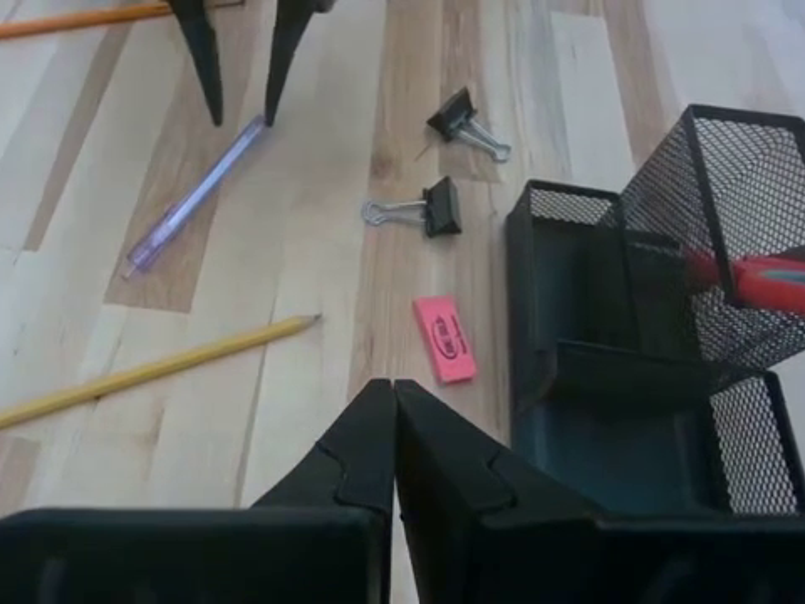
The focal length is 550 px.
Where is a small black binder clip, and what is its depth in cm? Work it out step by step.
Position in the image: (433, 210)
Opposite edges: (363, 217), (456, 204)
Apparent size = sqrt((456 - 363)^2 + (217 - 204)^2) = 94 px
Actual size ≈ 5.5 cm
Distance = focal length * actual size / apparent size = 550 * 5.5 / 94 = 32.2 cm
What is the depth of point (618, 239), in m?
0.298
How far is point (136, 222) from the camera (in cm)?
31.3
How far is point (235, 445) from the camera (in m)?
0.260
